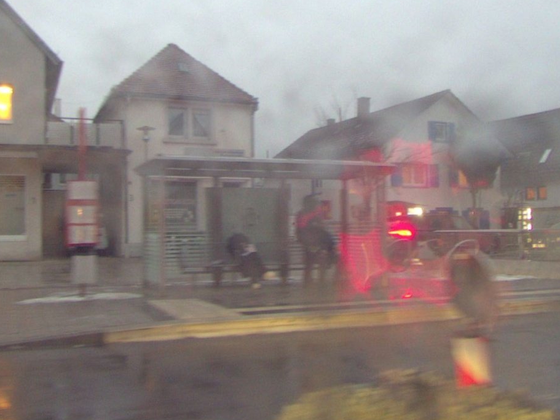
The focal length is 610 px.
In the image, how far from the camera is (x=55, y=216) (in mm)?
28017

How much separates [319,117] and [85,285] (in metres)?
11.3

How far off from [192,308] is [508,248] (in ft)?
42.1

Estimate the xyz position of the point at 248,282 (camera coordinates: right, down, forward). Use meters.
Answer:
(-0.65, 1.37, 11.97)

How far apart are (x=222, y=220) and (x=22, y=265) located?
1235 centimetres

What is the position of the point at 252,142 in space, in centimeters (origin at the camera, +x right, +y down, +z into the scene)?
(-123, -279, 2632)

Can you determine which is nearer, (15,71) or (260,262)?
(260,262)

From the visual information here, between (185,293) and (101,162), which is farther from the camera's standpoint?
(101,162)

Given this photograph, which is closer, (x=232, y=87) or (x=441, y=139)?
(x=232, y=87)

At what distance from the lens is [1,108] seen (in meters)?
21.5

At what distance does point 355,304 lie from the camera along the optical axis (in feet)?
29.0

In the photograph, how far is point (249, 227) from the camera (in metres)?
12.8

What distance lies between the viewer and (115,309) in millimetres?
8213

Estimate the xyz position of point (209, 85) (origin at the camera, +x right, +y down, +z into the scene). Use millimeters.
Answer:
(-2992, -5063, 25538)

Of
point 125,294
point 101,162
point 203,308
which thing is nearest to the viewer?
point 203,308

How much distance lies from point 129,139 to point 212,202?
500 inches

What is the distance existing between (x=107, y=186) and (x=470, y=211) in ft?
59.7

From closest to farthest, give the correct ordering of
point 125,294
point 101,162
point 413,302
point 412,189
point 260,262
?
point 413,302
point 125,294
point 260,262
point 101,162
point 412,189

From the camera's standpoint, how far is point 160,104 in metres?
24.4

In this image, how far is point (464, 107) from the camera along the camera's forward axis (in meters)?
33.1

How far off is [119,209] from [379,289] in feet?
51.9

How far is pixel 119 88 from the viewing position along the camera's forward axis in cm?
2336

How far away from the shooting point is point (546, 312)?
9.96 m
